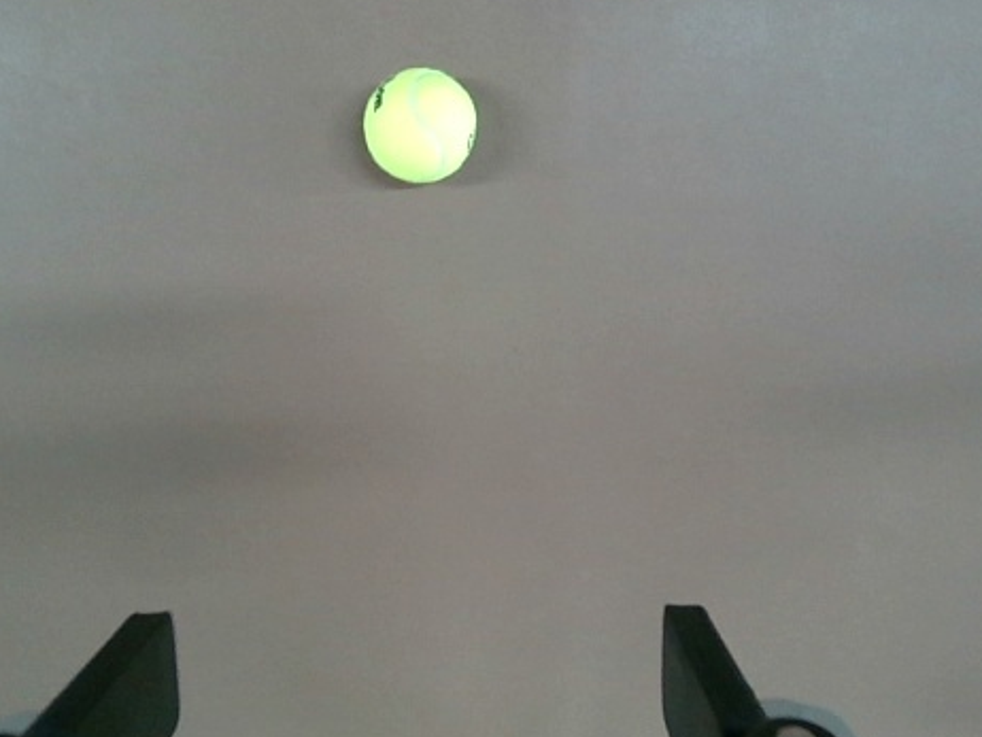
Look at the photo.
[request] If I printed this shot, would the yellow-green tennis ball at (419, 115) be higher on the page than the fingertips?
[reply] yes
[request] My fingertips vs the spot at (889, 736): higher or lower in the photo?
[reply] higher
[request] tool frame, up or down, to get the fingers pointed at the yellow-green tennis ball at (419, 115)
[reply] up
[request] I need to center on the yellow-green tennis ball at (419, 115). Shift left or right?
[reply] left
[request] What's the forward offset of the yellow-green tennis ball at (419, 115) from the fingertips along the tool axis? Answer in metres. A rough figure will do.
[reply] 0.32
